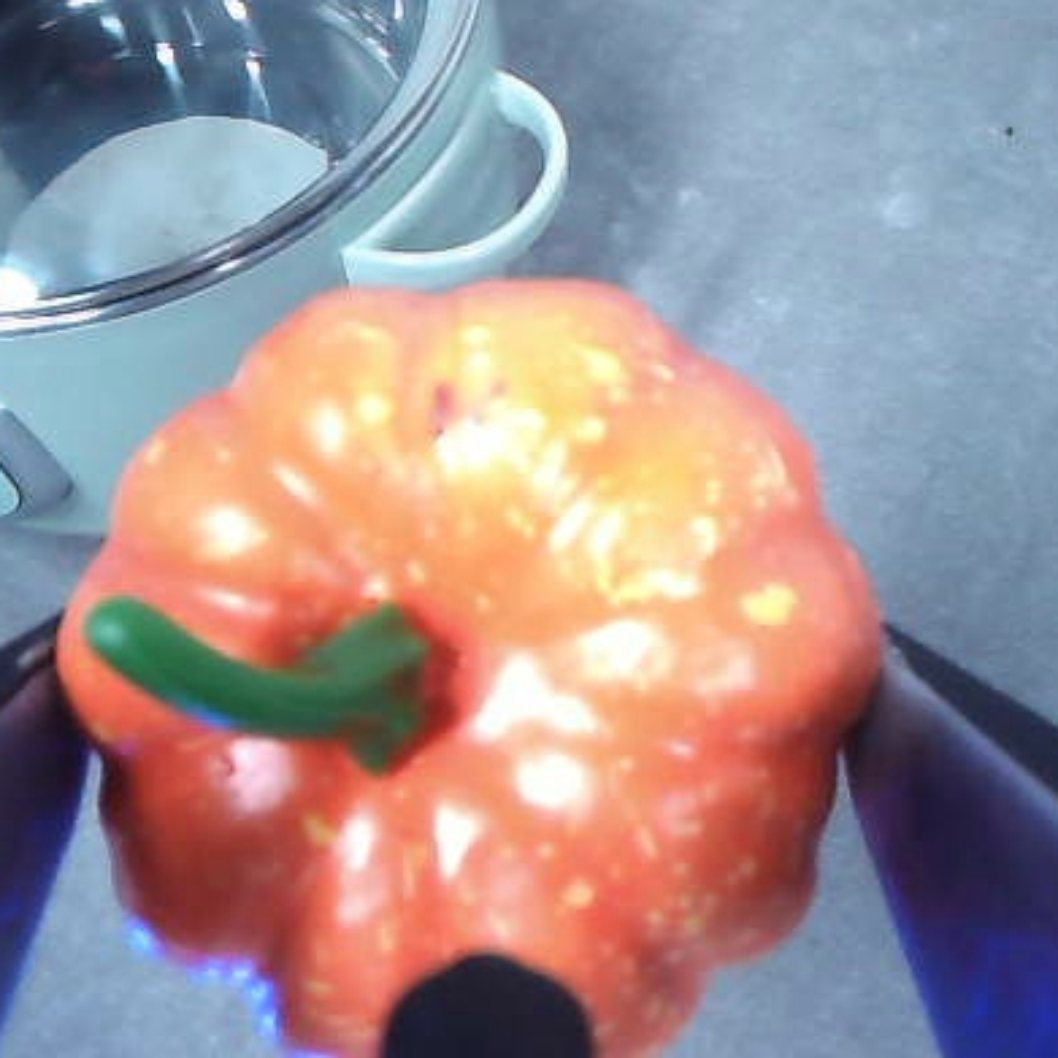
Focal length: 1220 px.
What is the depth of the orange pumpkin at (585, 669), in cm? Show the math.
Physical span ≈ 6.6 cm
Edge pixels: (60, 669), (875, 669)
Span in the image = 875 - 60 = 815 px
Depth = focal length × physical span / span in the image = 1220 × 6.6 / 815 = 9.9 cm
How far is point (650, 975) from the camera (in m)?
0.07
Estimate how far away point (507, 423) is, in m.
0.10
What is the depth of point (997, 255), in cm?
43.9
